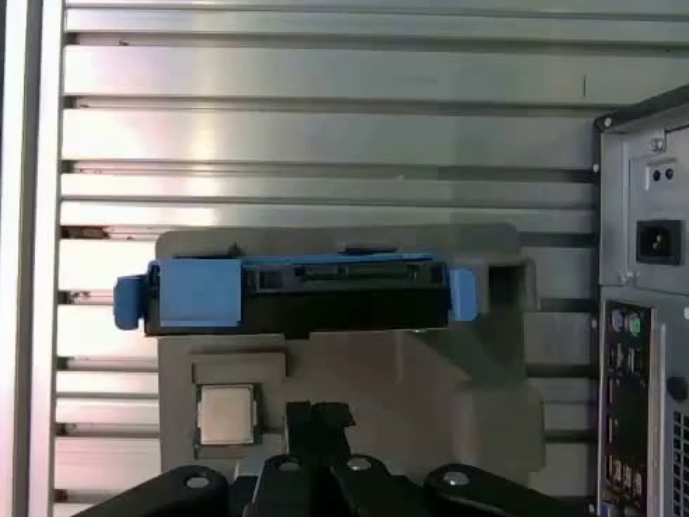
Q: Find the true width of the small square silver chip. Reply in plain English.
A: Looks like 3.5 cm.
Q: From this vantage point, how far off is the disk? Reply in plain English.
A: Around 18.3 cm.
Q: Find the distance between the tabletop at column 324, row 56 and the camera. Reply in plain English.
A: The tabletop sits about 34.3 cm away.
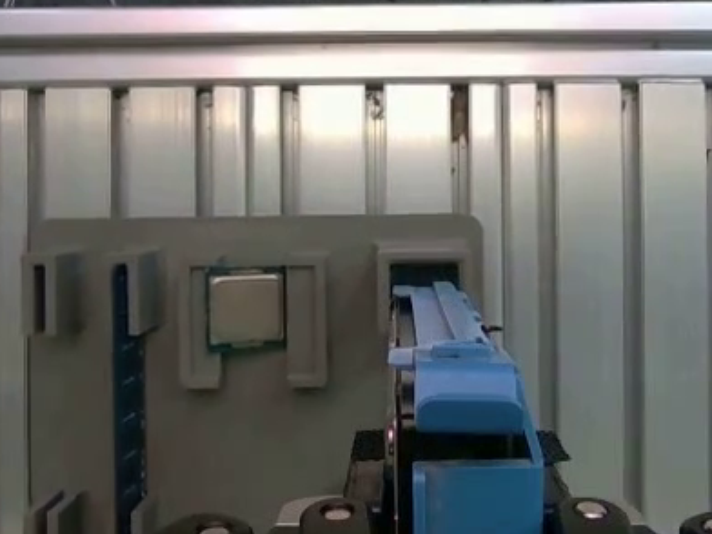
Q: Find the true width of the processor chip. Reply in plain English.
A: Looks like 3.3 cm.
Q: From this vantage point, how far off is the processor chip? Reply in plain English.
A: Around 31.9 cm.
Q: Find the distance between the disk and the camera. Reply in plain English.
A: The disk sits about 12.7 cm away.
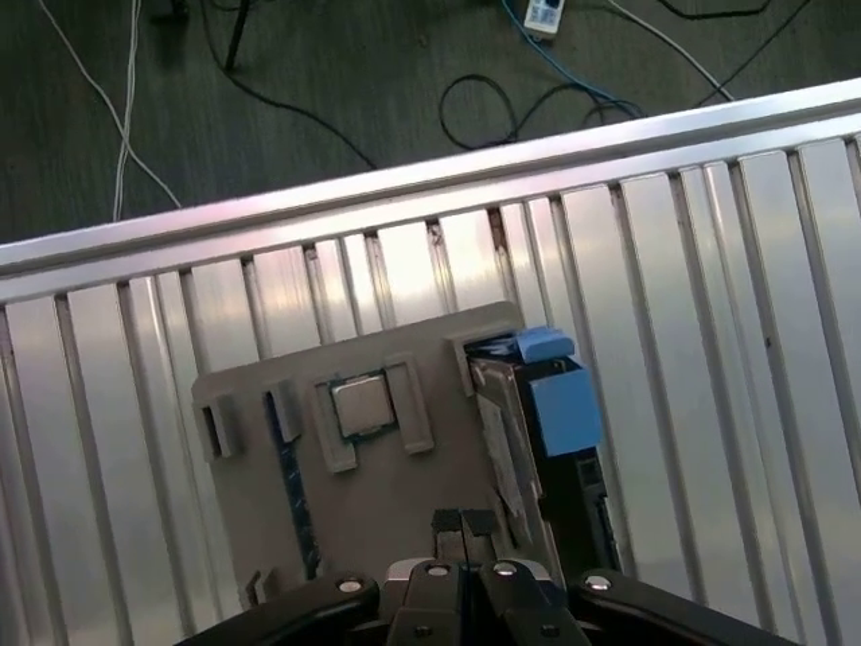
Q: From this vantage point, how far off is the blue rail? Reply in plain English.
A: Around 17.9 cm.
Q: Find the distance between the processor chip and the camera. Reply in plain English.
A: The processor chip sits about 31.8 cm away.
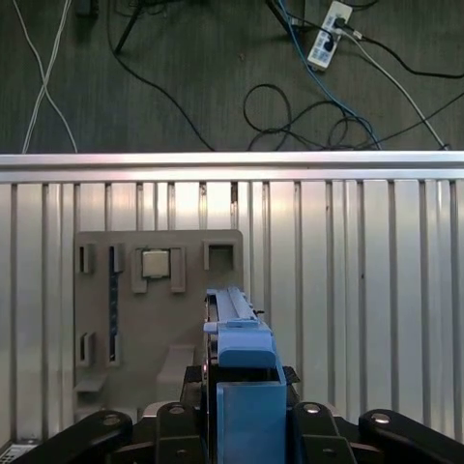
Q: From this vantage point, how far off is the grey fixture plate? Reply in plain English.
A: Around 47.3 cm.
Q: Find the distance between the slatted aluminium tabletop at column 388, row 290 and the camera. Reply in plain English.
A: The slatted aluminium tabletop sits about 48.3 cm away.
